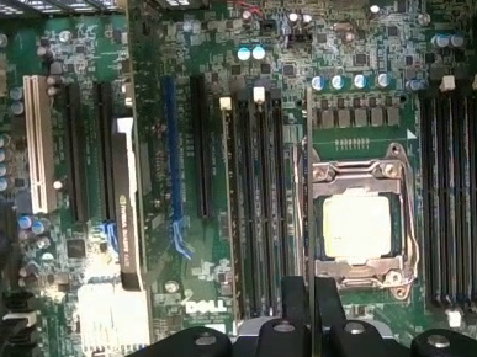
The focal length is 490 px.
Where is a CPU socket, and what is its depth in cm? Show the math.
Pixel: (364, 204)
Edges: (363, 160), (367, 287)
Size in pixels = sqrt((367 - 363)^2 + (287 - 160)^2) = 127 px
Physical size ≈ 8.2 cm
Depth = focal length * physical size / size in pixels = 490 * 8.2 / 127 = 31.6 cm
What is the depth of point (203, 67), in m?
0.310
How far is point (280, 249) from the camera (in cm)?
31.2
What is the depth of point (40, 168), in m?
0.299
